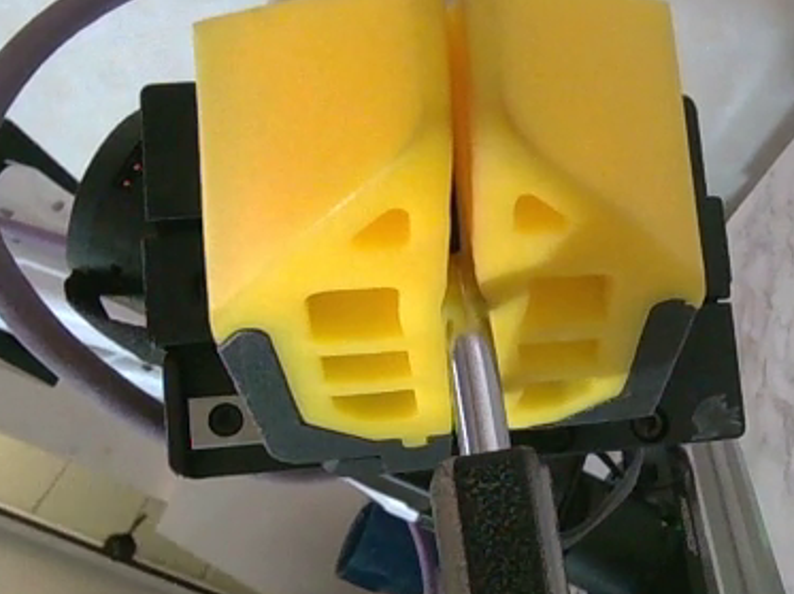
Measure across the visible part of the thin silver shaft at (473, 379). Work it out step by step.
Actual size ~ 1.2 cm
Endpoints: (466, 333), (485, 450)
Apparent size = sqrt((485 - 466)**2 + (450 - 333)**2) = 119 px
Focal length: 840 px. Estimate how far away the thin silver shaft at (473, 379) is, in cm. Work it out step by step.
Distance = focal length * actual size / apparent size = 840 * 1.2 / 119 = 8.5 cm
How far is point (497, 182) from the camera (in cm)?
7.0
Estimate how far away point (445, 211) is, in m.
0.072
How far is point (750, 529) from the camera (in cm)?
42.8
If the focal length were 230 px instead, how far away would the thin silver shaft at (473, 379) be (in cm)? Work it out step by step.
Distance = focal length * actual size / apparent size = 230 * 1.2 / 119 = 2.3 cm
